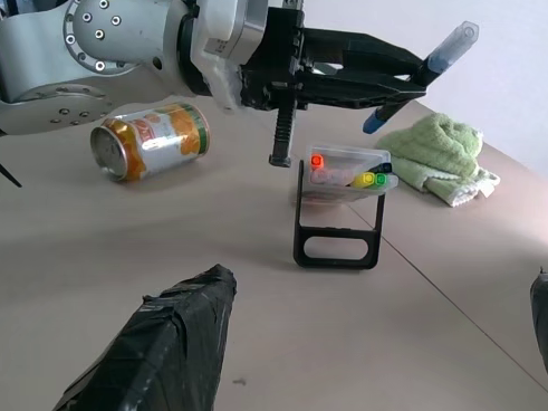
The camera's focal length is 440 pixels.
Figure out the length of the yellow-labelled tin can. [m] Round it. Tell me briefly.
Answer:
Approximately 0.11 metres.
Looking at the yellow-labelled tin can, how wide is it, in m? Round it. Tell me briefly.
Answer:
0.06 metres, roughly.
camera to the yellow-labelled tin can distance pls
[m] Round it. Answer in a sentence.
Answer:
It's roughly 0.42 metres from the lens.
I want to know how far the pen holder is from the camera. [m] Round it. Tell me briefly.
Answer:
About 0.35 metres.
